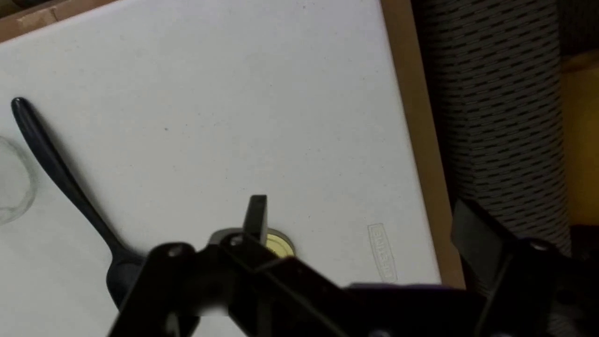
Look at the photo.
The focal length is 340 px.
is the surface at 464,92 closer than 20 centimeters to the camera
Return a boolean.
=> False
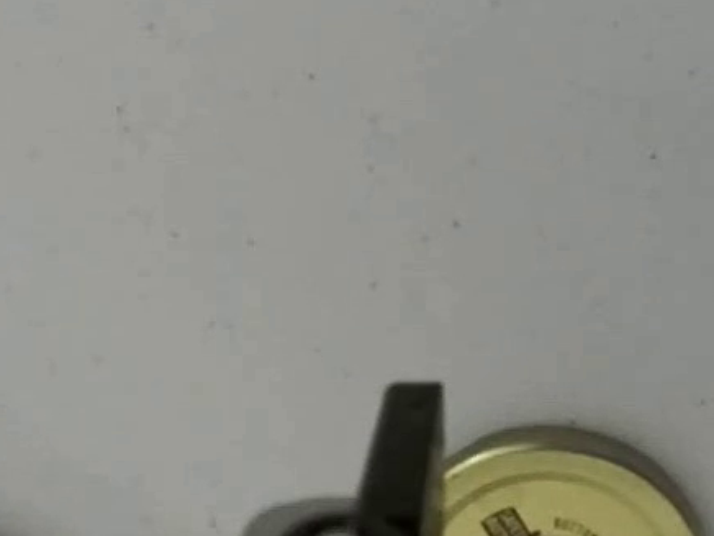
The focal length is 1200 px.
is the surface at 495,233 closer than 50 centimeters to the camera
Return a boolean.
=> True
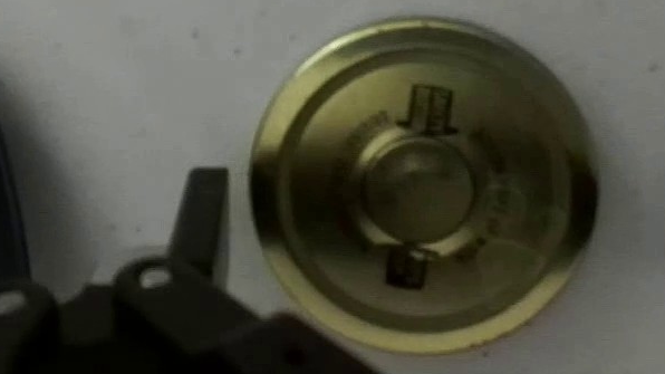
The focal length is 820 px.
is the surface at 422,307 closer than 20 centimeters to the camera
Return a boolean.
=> True
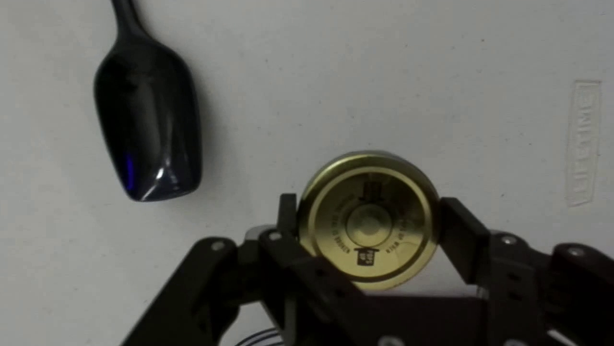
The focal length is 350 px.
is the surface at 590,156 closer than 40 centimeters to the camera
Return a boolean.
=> True
